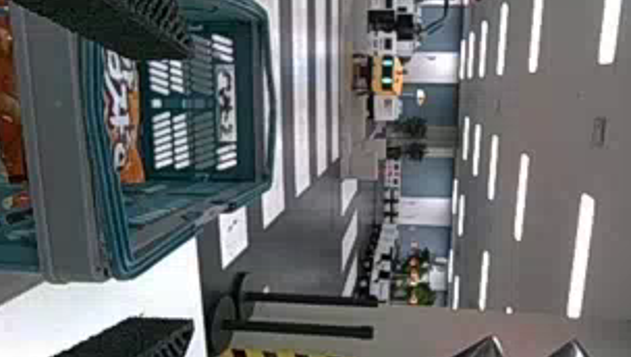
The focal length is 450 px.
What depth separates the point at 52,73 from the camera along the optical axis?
0.245 m

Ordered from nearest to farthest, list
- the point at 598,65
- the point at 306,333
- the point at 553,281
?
the point at 306,333 < the point at 598,65 < the point at 553,281

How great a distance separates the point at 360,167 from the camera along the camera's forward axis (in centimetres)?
688.3

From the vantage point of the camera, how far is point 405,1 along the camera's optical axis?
9181mm

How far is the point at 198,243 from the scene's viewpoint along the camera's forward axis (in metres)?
2.362

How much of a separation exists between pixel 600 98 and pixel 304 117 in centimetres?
269.3

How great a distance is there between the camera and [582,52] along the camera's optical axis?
418.2 centimetres

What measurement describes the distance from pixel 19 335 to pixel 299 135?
398.1 cm

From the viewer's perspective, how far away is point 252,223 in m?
3.145

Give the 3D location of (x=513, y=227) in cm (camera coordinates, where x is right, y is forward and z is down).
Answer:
(299.7, 651.7, 73.9)

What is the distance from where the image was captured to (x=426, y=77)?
10.920m

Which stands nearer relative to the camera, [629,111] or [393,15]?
[629,111]

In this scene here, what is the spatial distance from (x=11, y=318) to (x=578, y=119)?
4828mm

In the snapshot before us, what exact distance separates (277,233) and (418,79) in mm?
8387

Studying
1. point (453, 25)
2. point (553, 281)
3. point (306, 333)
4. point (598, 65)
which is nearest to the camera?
point (306, 333)

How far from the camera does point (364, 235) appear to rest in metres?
9.917

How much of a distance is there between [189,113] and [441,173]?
1097.5 centimetres

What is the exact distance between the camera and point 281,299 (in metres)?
2.893

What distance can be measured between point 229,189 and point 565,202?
4793mm

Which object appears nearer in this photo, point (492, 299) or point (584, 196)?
point (584, 196)

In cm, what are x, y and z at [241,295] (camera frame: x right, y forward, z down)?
(-45.8, 289.0, 74.5)

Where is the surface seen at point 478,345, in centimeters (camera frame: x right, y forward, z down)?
(70.6, 186.8, 72.6)

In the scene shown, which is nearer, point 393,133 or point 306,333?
point 306,333
